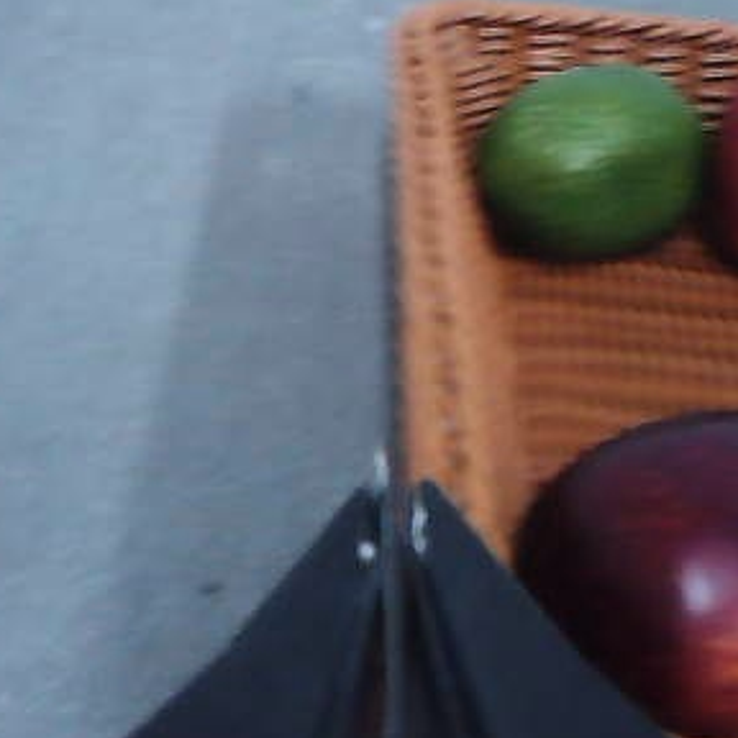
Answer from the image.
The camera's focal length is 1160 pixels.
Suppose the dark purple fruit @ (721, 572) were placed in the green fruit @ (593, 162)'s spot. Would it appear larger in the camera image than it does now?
no
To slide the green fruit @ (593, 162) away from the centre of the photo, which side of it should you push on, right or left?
left
